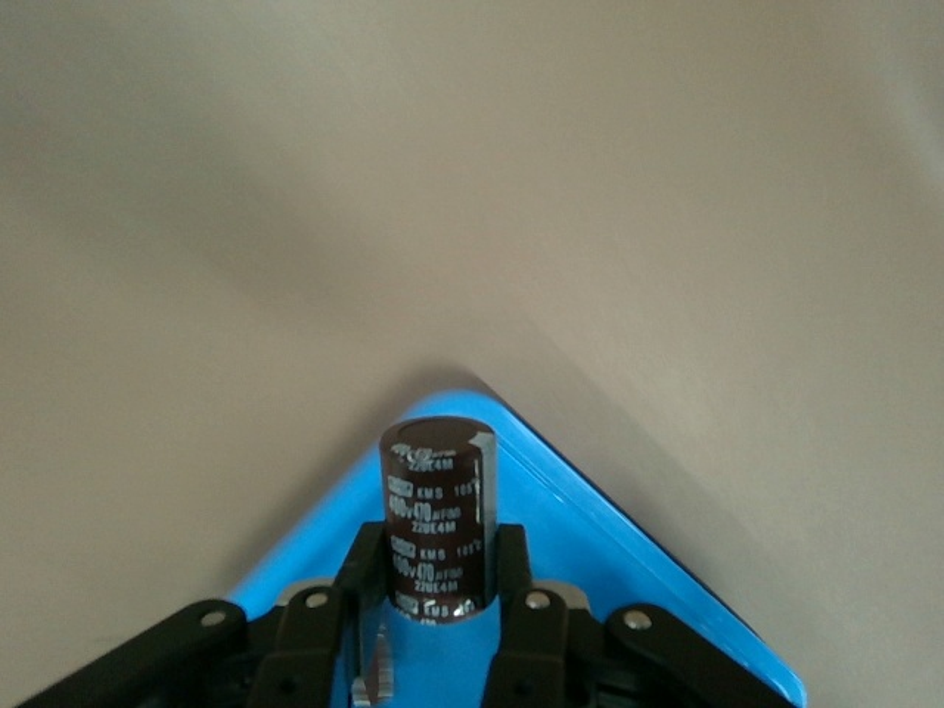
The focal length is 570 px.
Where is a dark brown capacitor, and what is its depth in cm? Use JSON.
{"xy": [438, 509], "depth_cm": 14.0}
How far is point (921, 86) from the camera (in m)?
0.31
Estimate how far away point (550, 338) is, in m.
0.33
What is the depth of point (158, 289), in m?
0.31
